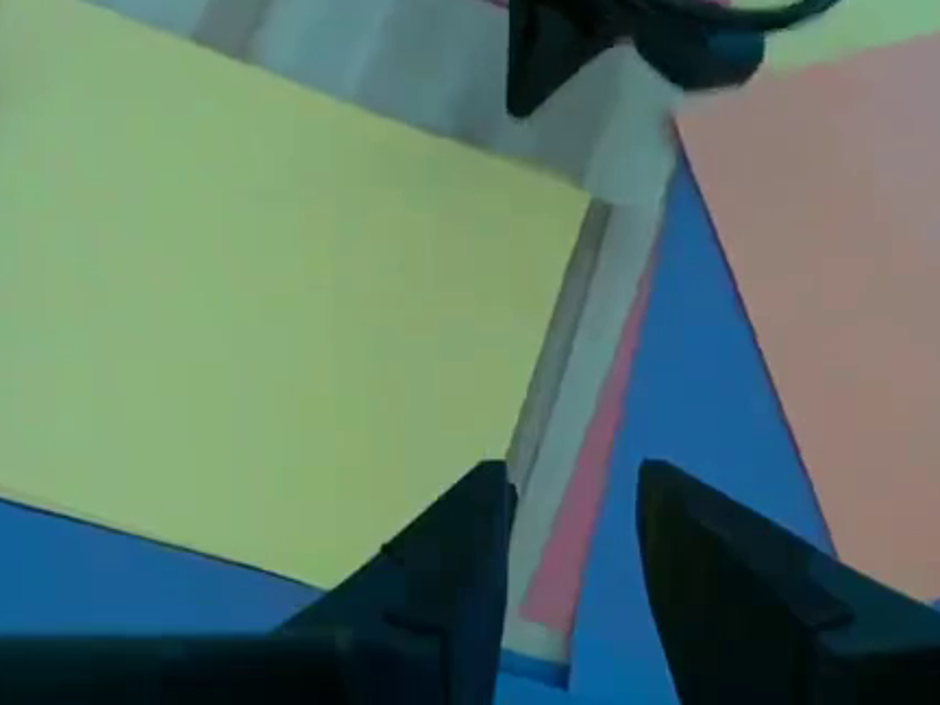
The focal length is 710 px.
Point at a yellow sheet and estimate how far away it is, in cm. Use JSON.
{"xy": [183, 329], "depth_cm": 33.6}
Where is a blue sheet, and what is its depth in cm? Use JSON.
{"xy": [706, 421], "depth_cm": 37.3}
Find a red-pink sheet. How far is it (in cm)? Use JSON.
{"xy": [555, 586], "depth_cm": 34.7}
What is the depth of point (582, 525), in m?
0.354
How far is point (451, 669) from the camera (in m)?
0.060
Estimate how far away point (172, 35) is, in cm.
36.2
